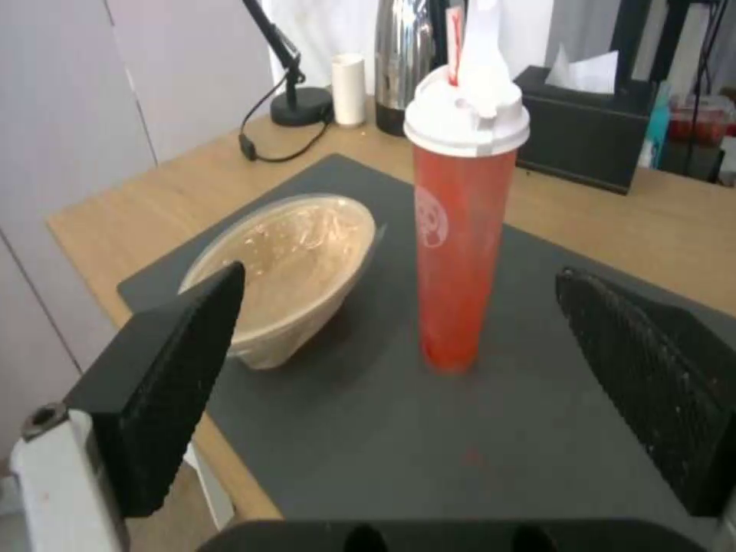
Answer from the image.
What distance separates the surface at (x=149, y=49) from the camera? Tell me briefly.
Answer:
The surface at (x=149, y=49) is at a depth of 103.2 centimetres.
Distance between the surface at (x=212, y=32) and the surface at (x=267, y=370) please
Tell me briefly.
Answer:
Measured point to point, the surface at (x=212, y=32) and the surface at (x=267, y=370) are 102.0 centimetres apart.
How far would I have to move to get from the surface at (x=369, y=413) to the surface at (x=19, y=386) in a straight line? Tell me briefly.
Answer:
The distance separating the surface at (x=369, y=413) and the surface at (x=19, y=386) is roughly 130.9 centimetres.
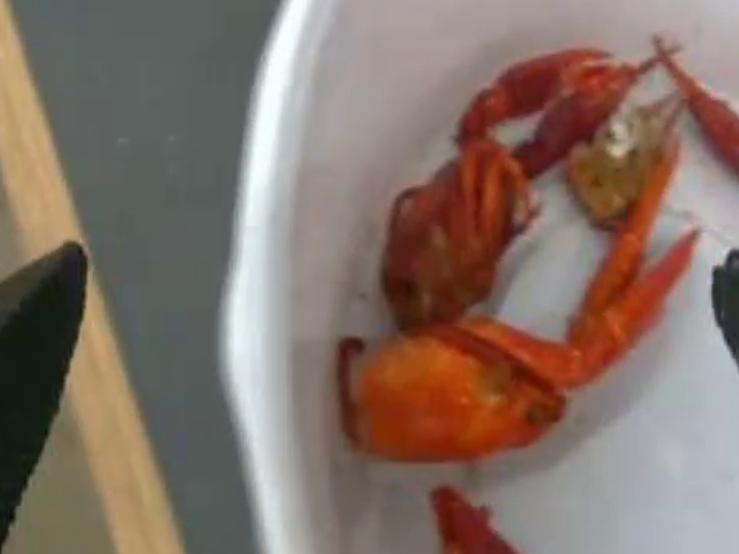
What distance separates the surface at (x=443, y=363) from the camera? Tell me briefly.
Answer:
The surface at (x=443, y=363) is at a depth of 18.7 centimetres.
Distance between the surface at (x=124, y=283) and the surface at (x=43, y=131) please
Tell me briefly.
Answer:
Measured point to point, the surface at (x=124, y=283) and the surface at (x=43, y=131) are 4.3 centimetres apart.
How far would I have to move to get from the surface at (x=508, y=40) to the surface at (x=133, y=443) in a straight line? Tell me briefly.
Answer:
The distance separating the surface at (x=508, y=40) and the surface at (x=133, y=443) is roughly 13.1 centimetres.
